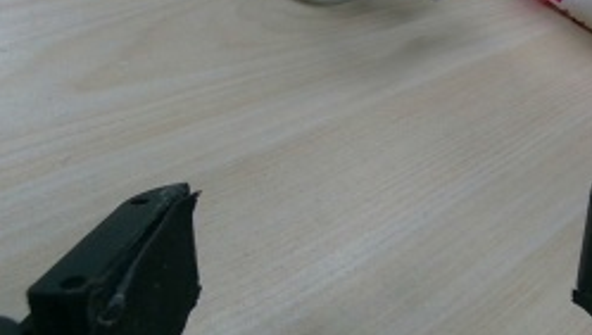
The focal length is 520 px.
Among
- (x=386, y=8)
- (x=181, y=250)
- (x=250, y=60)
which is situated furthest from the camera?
(x=386, y=8)

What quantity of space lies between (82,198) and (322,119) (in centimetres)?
8.5

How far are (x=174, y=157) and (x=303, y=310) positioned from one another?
2.56 inches

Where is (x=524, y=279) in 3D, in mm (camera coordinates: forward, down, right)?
(162, 37, 75)

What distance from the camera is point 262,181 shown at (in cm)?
17.1

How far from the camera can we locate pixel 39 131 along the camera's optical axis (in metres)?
0.170

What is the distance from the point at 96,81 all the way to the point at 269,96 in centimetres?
6.0

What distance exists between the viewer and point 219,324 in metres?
0.139

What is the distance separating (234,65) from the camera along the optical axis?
205 mm

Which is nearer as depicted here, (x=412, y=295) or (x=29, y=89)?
(x=412, y=295)

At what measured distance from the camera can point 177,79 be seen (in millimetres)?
195

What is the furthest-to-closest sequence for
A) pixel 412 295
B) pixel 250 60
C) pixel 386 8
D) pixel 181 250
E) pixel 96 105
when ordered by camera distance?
pixel 386 8
pixel 250 60
pixel 96 105
pixel 412 295
pixel 181 250

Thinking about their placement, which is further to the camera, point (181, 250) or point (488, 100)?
point (488, 100)

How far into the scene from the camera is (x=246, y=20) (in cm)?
22.4

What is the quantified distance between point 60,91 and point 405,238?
0.125 metres

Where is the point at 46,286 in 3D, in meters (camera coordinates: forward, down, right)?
(0.067, 0.015, -0.031)

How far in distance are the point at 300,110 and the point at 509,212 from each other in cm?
8.5

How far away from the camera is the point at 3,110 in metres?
0.173

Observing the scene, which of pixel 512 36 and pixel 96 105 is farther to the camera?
pixel 512 36

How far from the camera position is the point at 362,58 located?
0.220 meters

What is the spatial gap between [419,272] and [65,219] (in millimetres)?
105

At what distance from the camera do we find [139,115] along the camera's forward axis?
181 millimetres

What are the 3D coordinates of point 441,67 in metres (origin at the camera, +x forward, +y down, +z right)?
(0.226, -0.045, 0.065)
